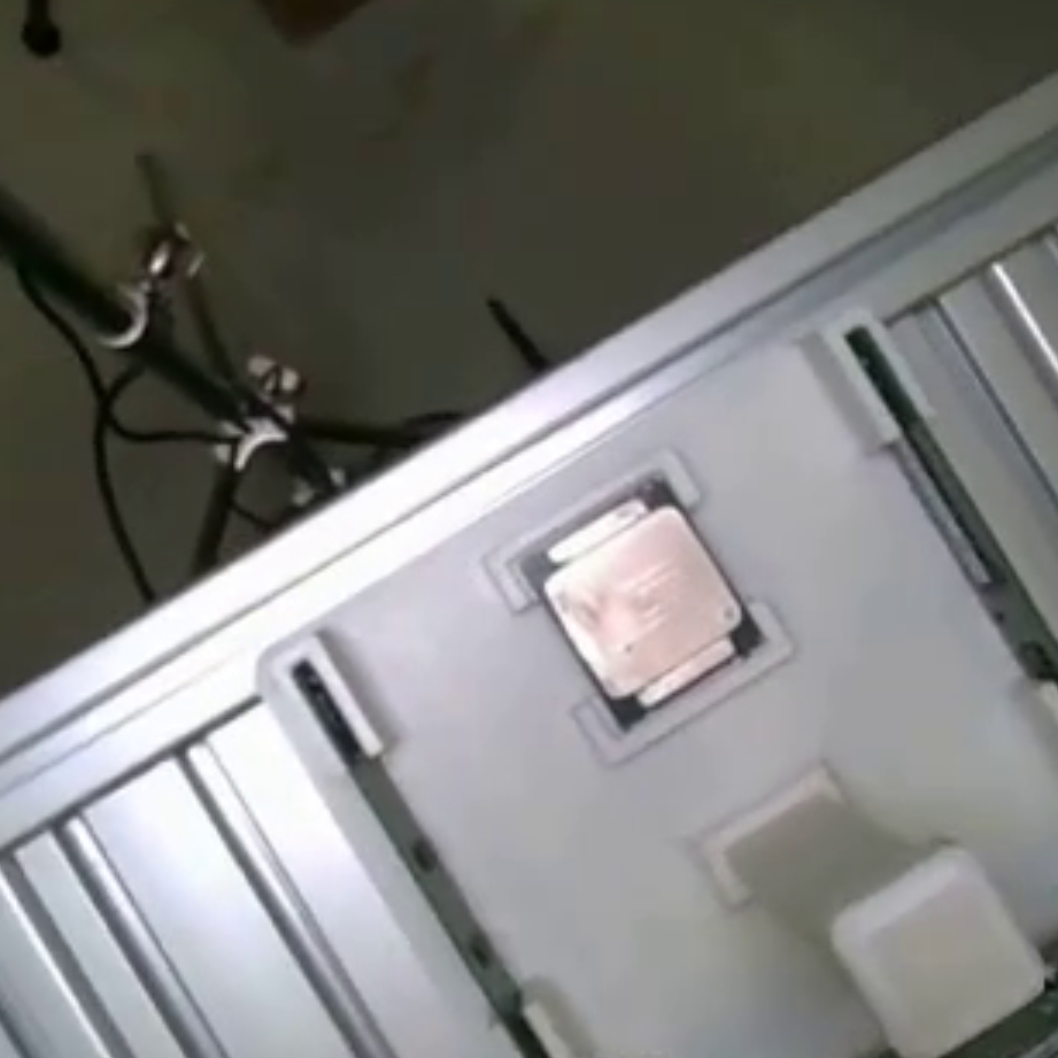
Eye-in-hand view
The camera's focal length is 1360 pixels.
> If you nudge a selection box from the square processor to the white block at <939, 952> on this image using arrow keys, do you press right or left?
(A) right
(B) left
(A)
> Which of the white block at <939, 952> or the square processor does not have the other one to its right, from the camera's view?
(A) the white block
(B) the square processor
(A)
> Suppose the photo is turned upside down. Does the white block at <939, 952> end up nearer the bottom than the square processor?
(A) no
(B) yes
(A)
